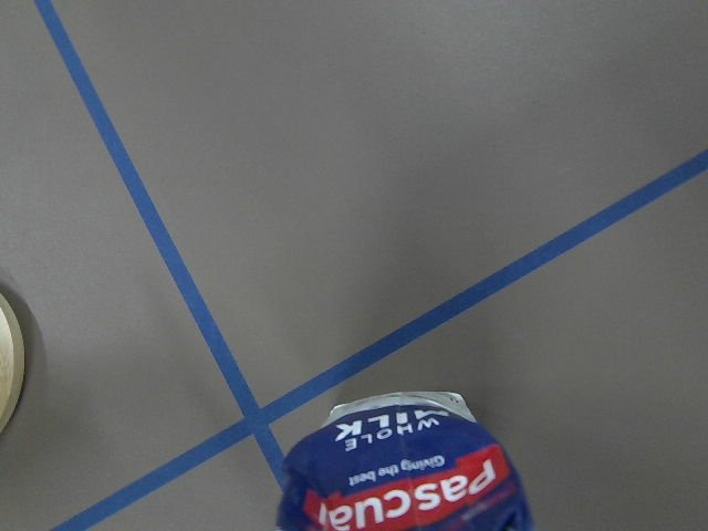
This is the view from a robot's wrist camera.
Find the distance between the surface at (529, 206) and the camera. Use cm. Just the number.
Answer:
30.4
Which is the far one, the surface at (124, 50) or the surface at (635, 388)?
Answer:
surface at (124, 50)
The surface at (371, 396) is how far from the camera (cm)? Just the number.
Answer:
29.4
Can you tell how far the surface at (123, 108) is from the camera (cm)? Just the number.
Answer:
33.3
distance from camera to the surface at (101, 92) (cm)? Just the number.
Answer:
33.6
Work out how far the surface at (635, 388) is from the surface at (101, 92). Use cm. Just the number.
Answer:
37.3
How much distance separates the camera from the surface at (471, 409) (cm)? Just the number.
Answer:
29.0
